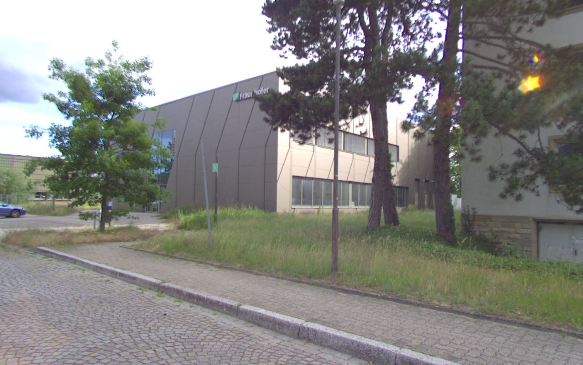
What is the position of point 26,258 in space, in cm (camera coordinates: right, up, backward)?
(-697, -195, -1010)

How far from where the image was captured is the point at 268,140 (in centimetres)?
2645

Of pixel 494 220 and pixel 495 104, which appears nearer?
pixel 495 104

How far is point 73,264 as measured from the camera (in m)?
9.38

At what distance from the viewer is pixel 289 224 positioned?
20.4 meters

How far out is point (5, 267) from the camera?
28.3 feet

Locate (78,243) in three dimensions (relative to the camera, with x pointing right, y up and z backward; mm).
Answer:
(-6803, -1889, -12247)

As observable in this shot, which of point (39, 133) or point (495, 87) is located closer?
point (495, 87)

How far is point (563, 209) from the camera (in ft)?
50.0

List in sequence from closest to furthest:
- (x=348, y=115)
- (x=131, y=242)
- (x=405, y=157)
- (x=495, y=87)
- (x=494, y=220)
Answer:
(x=495, y=87) < (x=348, y=115) < (x=131, y=242) < (x=494, y=220) < (x=405, y=157)

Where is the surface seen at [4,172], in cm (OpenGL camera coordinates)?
(-5110, 176, -6837)

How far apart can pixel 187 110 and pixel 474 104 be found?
28723 mm

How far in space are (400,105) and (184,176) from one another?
24502mm

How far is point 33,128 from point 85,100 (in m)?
1.99

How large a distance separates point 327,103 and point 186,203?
74.9 ft

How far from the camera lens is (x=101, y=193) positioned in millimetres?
16286

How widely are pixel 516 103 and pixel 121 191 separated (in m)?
13.0

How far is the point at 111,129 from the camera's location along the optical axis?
14.6 m

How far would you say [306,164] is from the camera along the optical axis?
2799cm

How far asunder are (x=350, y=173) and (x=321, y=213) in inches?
230

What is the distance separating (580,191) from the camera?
903 cm

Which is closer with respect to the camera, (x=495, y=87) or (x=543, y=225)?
(x=495, y=87)

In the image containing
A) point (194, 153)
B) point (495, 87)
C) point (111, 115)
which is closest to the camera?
point (495, 87)
